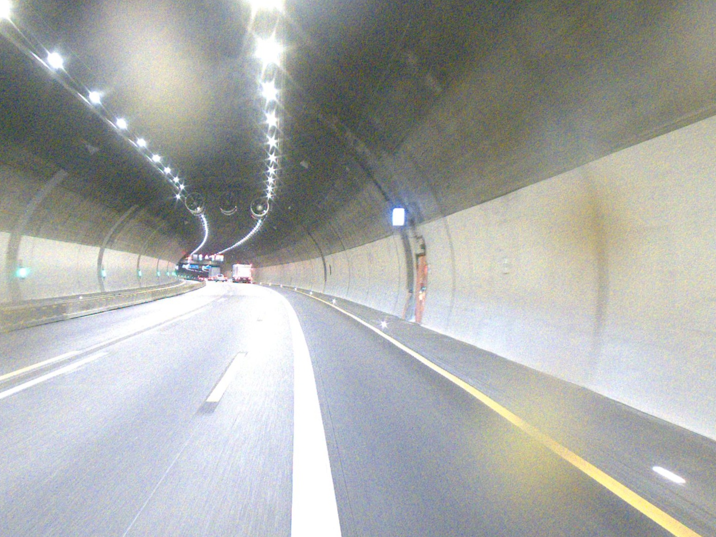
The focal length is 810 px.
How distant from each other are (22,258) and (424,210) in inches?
910

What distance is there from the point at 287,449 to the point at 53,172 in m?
31.6

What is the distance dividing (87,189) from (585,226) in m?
35.1

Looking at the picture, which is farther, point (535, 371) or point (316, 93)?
point (316, 93)

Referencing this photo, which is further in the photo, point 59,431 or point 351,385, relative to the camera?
point 351,385

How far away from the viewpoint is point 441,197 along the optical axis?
813 inches

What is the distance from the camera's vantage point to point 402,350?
57.5 feet

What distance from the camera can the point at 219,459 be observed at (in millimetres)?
6732

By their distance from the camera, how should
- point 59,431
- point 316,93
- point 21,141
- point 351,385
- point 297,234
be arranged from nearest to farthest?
1. point 59,431
2. point 351,385
3. point 316,93
4. point 21,141
5. point 297,234

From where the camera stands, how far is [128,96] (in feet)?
99.3

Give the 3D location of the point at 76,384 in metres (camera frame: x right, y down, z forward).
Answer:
(-3.99, 1.56, 11.29)

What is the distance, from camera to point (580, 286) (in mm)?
12320

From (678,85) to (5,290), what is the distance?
3305 cm

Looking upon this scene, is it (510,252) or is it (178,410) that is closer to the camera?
(178,410)

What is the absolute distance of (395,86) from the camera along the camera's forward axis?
58.5ft

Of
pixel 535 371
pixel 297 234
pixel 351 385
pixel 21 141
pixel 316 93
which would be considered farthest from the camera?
pixel 297 234

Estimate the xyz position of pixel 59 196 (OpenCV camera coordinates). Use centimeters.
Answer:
(-1459, -335, 3897)

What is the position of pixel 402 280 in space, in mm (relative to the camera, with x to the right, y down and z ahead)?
(1673, 416, 30911)

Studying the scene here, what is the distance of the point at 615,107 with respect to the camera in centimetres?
980

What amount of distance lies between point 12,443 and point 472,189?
12.3 metres

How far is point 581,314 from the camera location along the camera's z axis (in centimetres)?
1221

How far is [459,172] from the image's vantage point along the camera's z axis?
17780mm

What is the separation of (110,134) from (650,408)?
99.4 feet
